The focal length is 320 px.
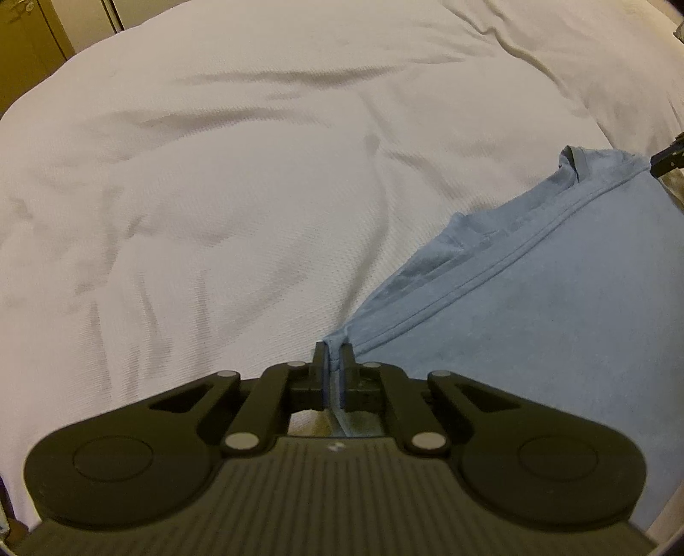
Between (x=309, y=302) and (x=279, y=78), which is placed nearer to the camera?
(x=309, y=302)

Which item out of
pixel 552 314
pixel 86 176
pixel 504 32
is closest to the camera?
pixel 552 314

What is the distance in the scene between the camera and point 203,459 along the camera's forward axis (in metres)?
0.050

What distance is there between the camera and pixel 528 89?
0.312 meters

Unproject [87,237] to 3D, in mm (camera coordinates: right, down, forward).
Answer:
(-243, -37, 236)

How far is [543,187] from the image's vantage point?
233mm

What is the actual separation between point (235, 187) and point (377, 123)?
0.146 metres

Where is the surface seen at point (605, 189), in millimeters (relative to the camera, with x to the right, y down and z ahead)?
(282, -91, 238)

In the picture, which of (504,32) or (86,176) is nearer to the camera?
(86,176)

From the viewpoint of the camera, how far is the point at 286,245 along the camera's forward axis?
0.732ft

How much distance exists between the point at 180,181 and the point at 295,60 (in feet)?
0.708

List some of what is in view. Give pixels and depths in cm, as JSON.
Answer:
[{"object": "white bedspread", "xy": [214, 193], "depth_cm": 25.0}, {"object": "blue shirt", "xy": [535, 308], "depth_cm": 19.4}]

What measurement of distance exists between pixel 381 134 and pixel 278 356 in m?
0.212

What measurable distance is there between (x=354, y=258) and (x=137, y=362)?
0.175m

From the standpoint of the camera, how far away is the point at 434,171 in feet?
0.824

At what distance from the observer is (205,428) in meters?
0.064

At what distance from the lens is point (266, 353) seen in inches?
7.54

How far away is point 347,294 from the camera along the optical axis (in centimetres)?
20.6
